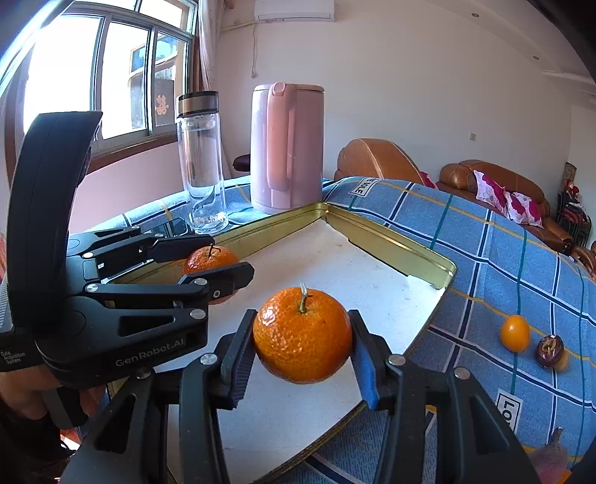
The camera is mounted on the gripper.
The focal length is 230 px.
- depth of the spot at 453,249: 279 millimetres
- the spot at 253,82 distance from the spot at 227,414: 2621 millimetres
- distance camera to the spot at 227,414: 119 millimetres
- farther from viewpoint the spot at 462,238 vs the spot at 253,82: the spot at 253,82
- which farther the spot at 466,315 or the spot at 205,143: the spot at 205,143
